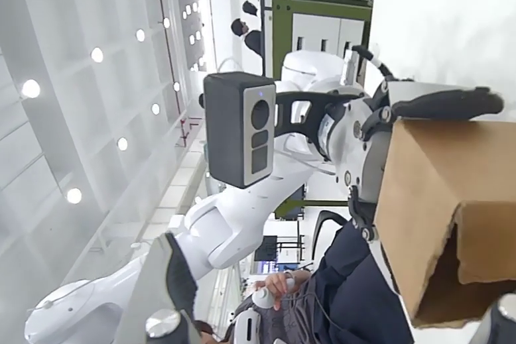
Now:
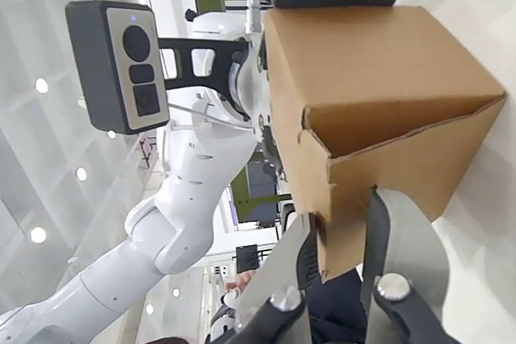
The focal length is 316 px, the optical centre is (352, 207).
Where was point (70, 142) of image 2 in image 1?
[116, 112]
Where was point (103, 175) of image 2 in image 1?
[142, 148]
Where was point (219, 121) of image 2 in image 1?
[296, 154]
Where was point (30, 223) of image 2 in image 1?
[69, 184]
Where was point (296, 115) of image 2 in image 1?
[429, 218]
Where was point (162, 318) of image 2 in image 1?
hidden
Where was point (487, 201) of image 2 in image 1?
out of view
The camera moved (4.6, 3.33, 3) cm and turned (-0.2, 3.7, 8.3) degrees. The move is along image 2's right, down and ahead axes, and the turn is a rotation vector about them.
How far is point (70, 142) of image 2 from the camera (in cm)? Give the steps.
Match in image 1: (116, 112)
Lens distortion: too large to triangulate
Estimated depth ≈ 473.2 cm
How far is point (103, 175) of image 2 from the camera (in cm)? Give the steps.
Match in image 1: (142, 148)
Lens distortion: too large to triangulate
Estimated depth ≈ 543.7 cm
